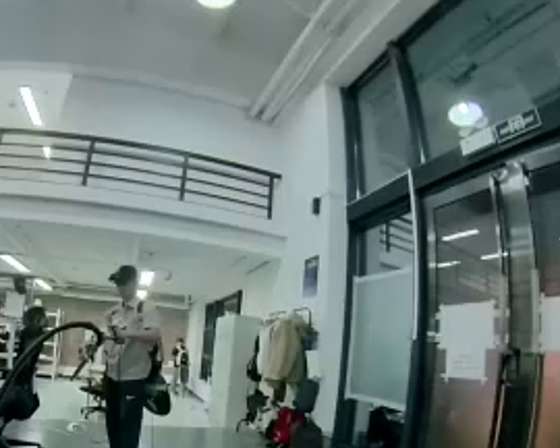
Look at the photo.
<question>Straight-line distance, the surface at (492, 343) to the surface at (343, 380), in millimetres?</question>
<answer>1711 mm</answer>
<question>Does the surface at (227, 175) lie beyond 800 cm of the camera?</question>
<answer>No</answer>
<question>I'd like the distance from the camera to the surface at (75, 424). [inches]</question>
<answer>96.7 in</answer>
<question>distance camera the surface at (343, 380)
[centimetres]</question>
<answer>319.2 cm</answer>
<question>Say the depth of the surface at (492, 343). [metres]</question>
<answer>2.004 m</answer>
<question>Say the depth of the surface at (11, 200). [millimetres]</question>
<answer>3077 mm</answer>
